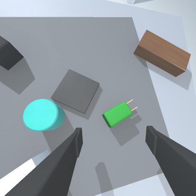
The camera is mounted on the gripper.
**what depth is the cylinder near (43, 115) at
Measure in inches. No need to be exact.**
5 inches

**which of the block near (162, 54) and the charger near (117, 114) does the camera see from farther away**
the block

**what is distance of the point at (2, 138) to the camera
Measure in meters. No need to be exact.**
0.15 meters

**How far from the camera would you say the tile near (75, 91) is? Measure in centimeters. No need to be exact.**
16 centimeters

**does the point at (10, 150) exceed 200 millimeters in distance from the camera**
no

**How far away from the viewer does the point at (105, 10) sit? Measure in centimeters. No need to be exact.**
22 centimeters

